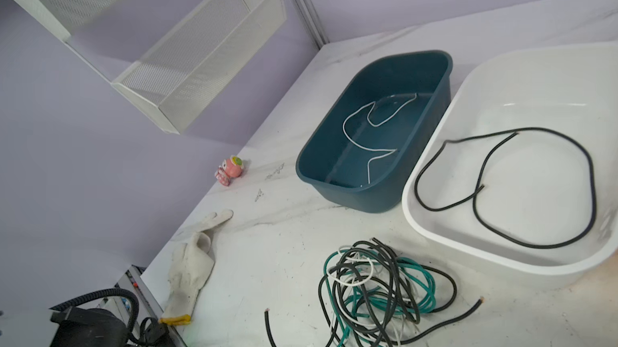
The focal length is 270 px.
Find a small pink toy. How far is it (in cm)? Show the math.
Location: (231, 168)
Endpoints: (219, 181), (240, 159)
Span in the image = √((240 − 219)² + (181 − 159)²) = 30 px
Real span ≈ 6.1 cm
Depth = focal length × real span ÷ span in the image = 270 × 6.1 ÷ 30 = 54.9 cm
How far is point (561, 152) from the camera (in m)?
0.287
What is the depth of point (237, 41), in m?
0.484
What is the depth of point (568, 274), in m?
0.177
